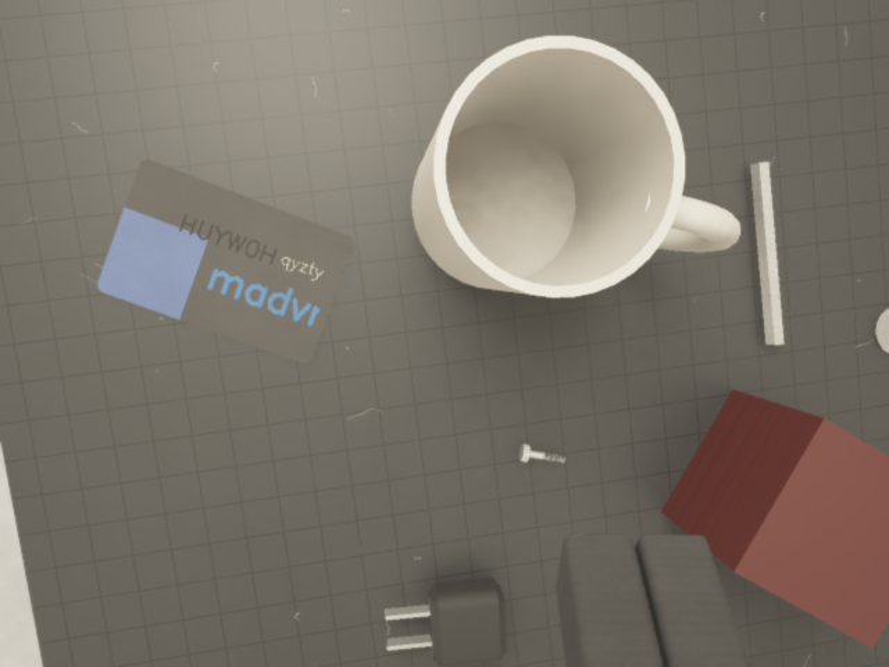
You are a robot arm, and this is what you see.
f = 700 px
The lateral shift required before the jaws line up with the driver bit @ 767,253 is 10.1 cm to the right.
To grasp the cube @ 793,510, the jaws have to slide right.
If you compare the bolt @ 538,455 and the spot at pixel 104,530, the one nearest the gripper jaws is the bolt @ 538,455.
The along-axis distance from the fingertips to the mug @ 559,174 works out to 19.6 cm.
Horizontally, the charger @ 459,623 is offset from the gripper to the left.
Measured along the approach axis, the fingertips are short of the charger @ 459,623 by 8.6 cm.
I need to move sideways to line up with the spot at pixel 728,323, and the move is 8.9 cm to the right.
